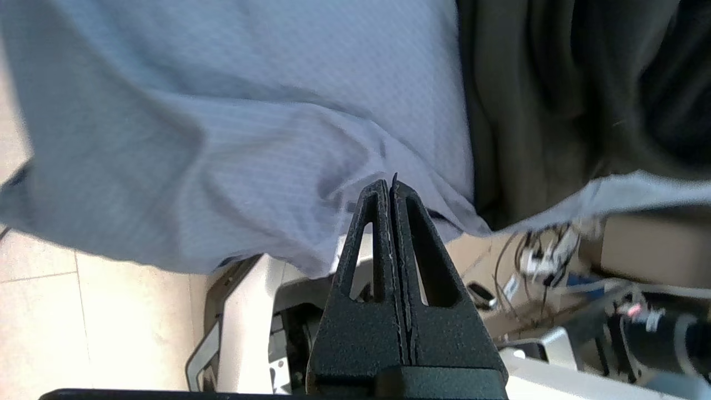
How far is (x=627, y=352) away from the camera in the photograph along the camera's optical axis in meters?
0.530

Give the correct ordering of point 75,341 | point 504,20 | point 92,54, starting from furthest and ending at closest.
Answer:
point 75,341, point 504,20, point 92,54

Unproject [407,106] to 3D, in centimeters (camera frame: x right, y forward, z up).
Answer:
(4.8, 30.9, 7.8)

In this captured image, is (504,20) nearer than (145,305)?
Yes

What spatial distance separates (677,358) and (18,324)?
107.7cm

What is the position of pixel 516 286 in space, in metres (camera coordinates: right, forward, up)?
(0.622, 1.356, -0.333)

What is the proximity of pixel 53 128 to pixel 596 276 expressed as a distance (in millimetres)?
1583

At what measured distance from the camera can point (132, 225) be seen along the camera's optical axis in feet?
0.832

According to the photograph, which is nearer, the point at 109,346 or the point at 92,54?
the point at 92,54

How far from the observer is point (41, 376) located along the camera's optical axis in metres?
0.699

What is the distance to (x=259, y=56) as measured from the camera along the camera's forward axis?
24.7 centimetres

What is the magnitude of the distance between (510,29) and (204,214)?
291mm

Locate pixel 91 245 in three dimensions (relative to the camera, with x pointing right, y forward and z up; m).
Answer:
(-0.197, 0.275, -0.036)

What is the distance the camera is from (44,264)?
685mm

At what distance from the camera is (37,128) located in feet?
0.767

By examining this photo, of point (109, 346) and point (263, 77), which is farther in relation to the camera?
point (109, 346)

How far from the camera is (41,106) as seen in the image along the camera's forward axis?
0.229m

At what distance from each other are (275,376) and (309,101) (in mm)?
607

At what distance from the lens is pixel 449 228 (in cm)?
39.4

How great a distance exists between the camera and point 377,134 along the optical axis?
28.6 cm

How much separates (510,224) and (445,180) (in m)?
0.100

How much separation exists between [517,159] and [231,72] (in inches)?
10.80

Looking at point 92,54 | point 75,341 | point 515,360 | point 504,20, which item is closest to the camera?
point 92,54
